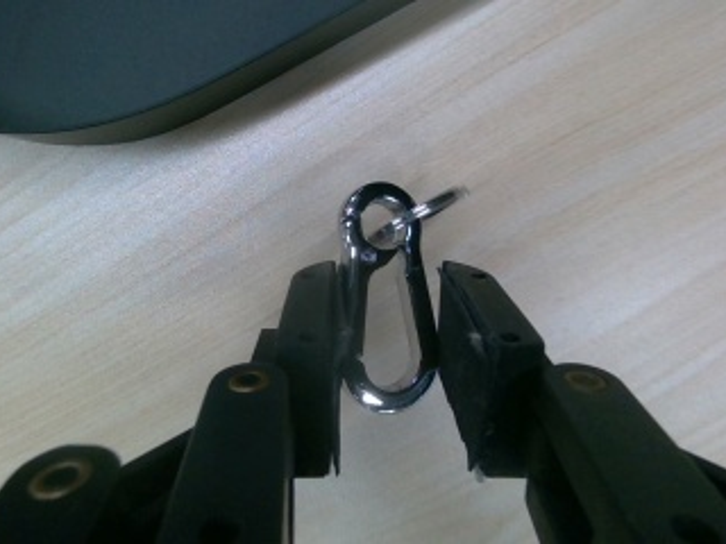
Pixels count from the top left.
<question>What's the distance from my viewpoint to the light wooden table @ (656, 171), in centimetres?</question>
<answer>~14.5 cm</answer>
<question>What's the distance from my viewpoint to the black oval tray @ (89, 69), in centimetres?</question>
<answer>~12.3 cm</answer>
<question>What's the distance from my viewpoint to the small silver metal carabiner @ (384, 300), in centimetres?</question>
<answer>~13.5 cm</answer>
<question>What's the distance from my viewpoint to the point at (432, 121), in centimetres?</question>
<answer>~13.6 cm</answer>
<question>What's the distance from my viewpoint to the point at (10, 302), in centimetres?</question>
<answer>~13.1 cm</answer>
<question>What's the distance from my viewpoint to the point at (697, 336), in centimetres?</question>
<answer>~15.6 cm</answer>
